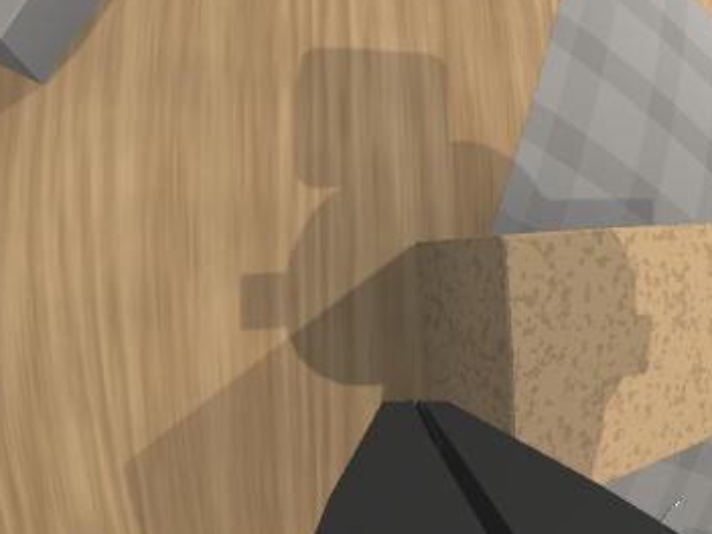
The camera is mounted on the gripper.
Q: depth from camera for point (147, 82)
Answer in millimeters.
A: 154 mm.
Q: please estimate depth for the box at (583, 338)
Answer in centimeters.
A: 13.2 cm.
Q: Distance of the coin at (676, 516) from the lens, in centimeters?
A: 22.3 cm.
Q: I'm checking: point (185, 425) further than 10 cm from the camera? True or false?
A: True.
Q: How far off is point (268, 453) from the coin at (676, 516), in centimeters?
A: 23.0 cm.
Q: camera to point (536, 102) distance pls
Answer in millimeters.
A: 193 mm.
